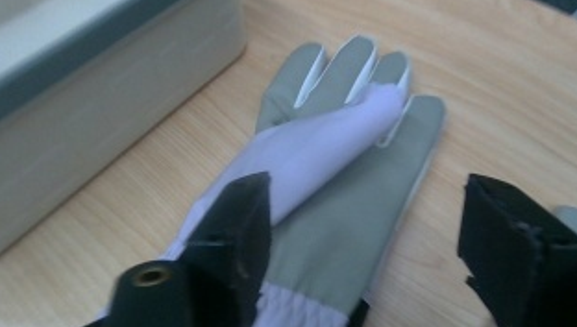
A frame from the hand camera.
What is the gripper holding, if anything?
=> Nothing, its jaws are open
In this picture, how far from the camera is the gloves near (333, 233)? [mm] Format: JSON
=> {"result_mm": 195}
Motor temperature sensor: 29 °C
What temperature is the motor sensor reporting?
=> The motor sensor is reporting 29 °C.
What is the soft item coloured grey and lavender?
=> It is a work or gardening glove.
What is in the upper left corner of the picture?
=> A pale container with a blue-grey rim
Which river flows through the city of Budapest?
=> The Danube
